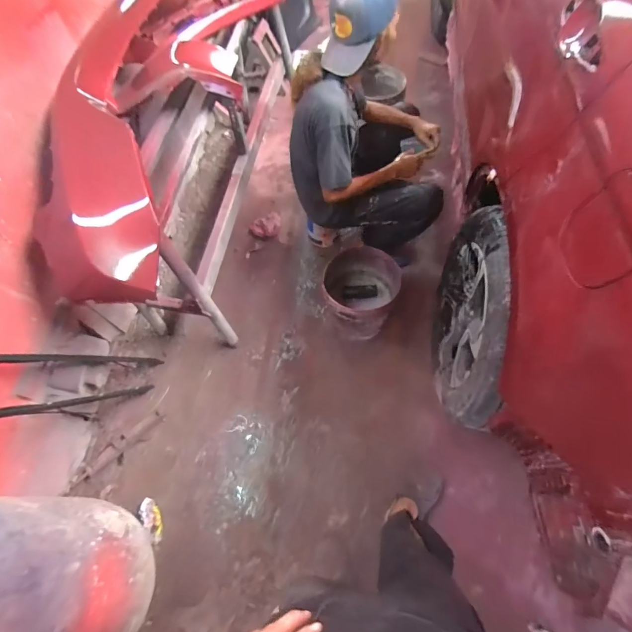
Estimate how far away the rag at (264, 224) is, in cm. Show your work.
Opposite edges: (249, 226), (280, 226)
Physical size: about 15.7 cm
Size in the image = 280 - 249 = 31 px
Focal length: about 360 px
Distance from the camera = focal length * physical size / size in the image = 360 * 15.7 / 31 = 182.3 cm
